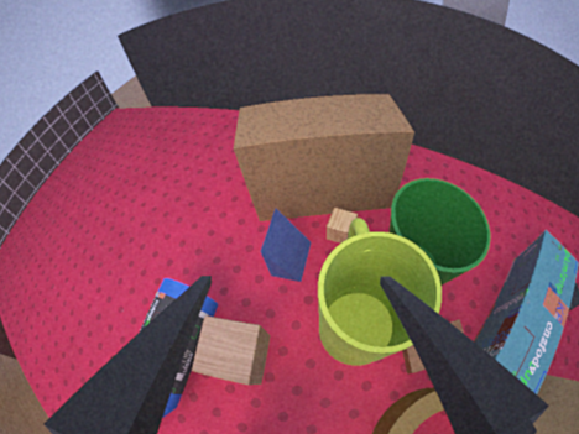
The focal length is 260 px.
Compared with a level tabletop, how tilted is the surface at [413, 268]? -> 90 deg
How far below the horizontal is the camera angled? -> 54 deg
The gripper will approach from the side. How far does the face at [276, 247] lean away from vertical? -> 31 deg
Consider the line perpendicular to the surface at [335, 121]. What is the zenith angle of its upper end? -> 0 deg
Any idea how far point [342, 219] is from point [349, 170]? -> 5 centimetres
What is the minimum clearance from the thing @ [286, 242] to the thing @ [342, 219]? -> 2 centimetres
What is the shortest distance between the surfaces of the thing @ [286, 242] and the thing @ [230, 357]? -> 6 centimetres
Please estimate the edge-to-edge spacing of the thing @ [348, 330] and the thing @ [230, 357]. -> 5 centimetres
